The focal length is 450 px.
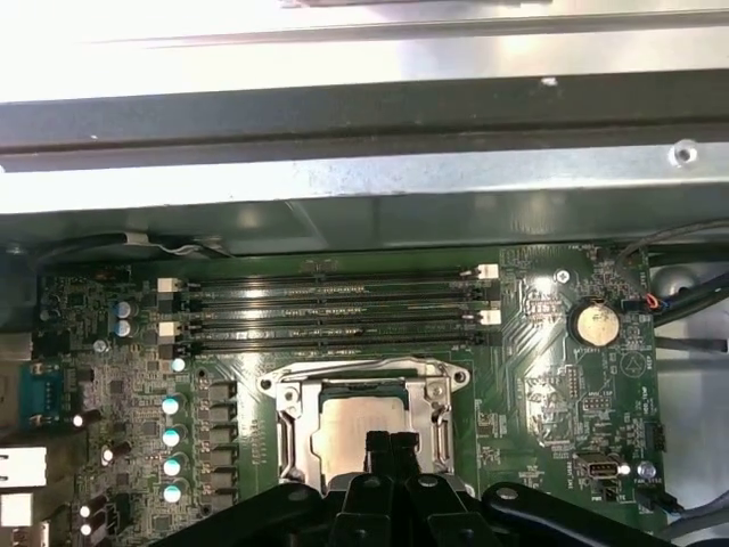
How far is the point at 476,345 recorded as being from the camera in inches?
8.62

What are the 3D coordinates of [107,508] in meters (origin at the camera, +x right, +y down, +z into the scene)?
(-0.120, 0.109, 0.212)

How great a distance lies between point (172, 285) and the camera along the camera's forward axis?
0.207 metres

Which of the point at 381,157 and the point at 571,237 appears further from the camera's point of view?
the point at 571,237

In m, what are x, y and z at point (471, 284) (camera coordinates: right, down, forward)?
(0.052, 0.003, 0.217)

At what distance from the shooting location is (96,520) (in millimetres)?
211

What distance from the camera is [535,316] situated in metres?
0.220

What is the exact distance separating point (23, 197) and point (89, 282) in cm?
17.1

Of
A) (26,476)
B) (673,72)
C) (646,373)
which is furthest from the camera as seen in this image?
(646,373)

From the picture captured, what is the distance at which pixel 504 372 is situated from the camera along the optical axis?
0.219 meters

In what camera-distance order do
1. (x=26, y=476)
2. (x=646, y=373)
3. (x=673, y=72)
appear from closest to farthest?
(x=673, y=72), (x=26, y=476), (x=646, y=373)

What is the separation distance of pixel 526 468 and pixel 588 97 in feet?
0.634

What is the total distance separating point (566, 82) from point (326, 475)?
0.193 metres

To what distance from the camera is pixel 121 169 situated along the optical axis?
75 mm

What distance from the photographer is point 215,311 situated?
22.1 cm

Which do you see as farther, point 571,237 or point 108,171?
point 571,237

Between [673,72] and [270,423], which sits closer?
[673,72]

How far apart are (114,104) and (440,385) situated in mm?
178

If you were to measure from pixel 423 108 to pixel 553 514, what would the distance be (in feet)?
0.293

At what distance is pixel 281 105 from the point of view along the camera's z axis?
0.241 feet

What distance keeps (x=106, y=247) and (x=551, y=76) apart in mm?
179

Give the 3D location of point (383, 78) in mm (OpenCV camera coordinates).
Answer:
(4, -33, 74)

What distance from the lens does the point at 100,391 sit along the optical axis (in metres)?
0.222
